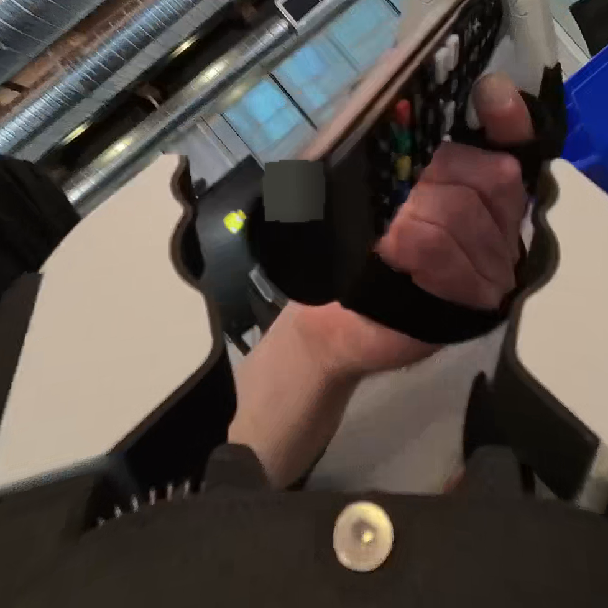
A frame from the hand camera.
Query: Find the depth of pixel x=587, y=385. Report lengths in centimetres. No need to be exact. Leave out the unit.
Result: 7
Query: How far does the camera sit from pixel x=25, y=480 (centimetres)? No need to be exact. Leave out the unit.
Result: 7
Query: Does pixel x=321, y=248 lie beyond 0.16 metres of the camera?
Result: No
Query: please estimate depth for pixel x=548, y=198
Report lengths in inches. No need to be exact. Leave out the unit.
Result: 4
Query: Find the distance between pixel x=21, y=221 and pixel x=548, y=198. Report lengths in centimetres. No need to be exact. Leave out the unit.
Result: 37
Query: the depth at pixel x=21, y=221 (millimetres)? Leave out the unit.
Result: 375
